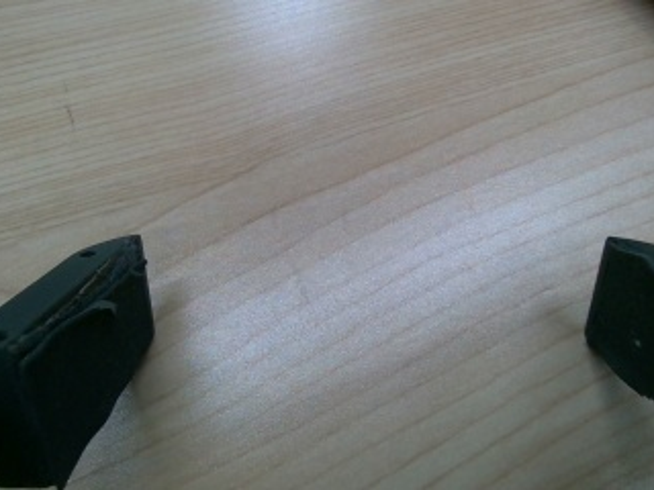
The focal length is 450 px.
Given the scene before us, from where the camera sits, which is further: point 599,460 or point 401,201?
point 401,201

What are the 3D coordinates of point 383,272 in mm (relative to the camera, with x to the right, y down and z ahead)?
(13, 6, 102)

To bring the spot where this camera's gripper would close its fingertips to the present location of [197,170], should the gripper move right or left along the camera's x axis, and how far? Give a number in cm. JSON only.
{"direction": "left", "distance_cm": 4.2}

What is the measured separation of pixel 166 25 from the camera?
13.4 centimetres

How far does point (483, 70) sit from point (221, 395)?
0.11 meters

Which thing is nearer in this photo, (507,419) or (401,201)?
(507,419)

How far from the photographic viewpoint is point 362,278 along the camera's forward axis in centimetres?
10.1

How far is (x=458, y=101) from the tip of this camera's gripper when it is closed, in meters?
0.05

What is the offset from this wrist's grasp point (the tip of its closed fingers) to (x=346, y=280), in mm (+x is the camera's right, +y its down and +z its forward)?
(-5, 6, -11)

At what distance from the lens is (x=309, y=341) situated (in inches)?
3.74

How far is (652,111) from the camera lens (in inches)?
4.76

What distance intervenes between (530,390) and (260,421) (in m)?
0.06

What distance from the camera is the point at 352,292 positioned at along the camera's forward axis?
100mm

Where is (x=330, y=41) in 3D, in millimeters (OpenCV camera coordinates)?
(1, -60, 131)

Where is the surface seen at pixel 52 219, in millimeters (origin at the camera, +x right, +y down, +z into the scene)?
(-67, -6, 107)

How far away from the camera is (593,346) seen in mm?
93

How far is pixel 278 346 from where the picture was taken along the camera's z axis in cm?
9.5

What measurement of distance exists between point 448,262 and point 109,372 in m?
0.07

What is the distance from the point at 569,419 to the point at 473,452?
2.1 centimetres

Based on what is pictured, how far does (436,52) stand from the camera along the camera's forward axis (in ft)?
0.43

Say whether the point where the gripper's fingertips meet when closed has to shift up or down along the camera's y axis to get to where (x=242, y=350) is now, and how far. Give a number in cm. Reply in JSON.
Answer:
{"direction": "down", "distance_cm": 2.0}

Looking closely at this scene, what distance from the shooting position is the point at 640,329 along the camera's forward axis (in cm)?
6.9

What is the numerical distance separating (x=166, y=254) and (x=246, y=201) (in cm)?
2.3

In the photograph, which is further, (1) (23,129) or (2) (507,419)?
(1) (23,129)

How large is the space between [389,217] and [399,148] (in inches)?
0.82
